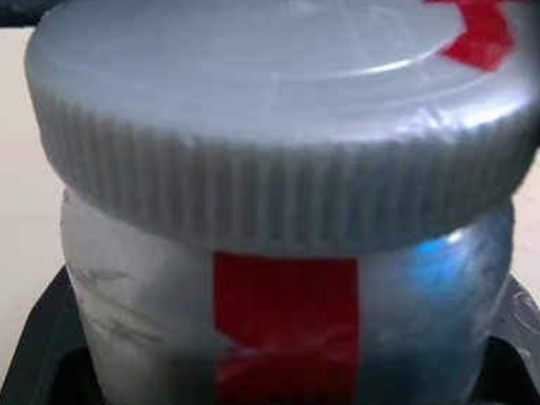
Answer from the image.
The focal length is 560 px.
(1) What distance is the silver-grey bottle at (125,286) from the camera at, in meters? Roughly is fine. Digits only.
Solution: 0.07
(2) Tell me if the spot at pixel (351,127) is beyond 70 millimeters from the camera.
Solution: No.
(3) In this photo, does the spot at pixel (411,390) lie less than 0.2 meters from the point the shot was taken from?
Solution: Yes.
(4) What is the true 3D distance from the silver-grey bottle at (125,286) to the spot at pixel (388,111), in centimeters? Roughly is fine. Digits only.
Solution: 4
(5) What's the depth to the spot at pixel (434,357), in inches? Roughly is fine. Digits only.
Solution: 3
